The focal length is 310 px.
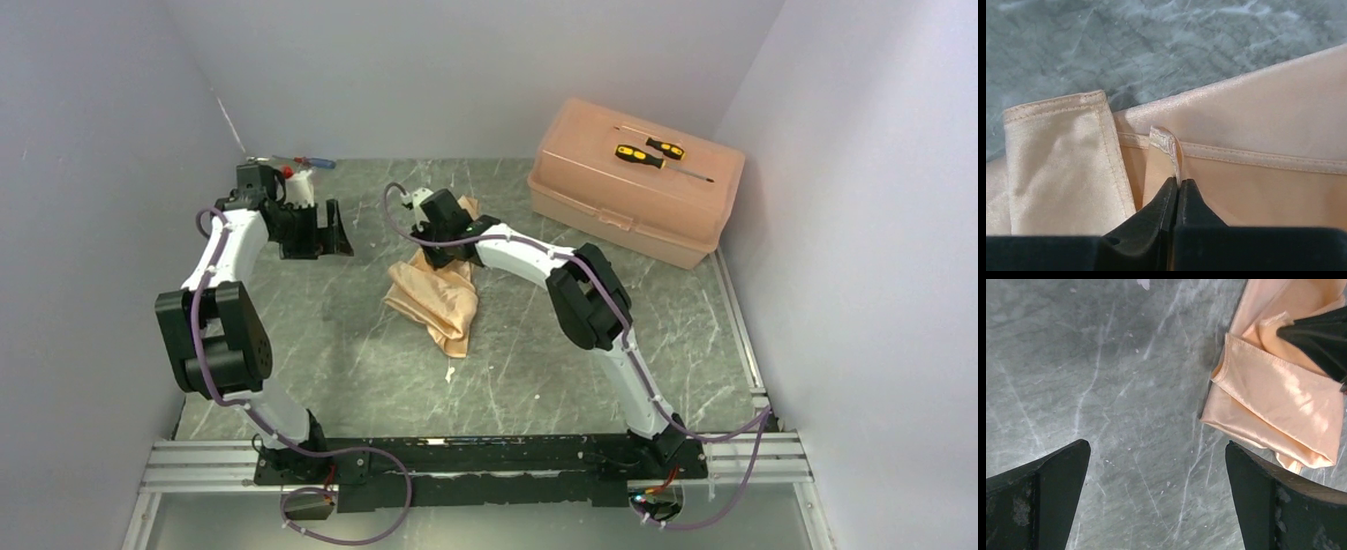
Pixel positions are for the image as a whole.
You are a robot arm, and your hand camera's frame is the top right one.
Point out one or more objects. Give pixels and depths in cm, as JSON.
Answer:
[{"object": "crumpled peach-orange shiny cloth napkin", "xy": [1326, 141], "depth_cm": 15.9}]

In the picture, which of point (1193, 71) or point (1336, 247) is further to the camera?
point (1193, 71)

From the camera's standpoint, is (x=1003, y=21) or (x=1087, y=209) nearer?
(x=1087, y=209)

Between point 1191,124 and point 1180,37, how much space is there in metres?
0.048

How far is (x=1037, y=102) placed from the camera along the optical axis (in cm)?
17.1

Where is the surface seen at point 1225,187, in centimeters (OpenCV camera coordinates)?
(3.4, 3.0, 17.0)

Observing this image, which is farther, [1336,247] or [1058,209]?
[1058,209]

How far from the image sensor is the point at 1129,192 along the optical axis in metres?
0.167

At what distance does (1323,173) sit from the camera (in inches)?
6.30

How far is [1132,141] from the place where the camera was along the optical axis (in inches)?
6.93

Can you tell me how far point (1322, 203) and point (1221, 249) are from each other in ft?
0.507

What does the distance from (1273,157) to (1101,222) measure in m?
0.100

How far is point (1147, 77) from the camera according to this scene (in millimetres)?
176

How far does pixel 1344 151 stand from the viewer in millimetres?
158

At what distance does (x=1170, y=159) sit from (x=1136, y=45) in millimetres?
67

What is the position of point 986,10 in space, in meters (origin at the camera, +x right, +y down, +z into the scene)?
(-0.104, -0.072, 0.189)

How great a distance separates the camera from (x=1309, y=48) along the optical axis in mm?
160

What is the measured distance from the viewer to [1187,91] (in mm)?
173
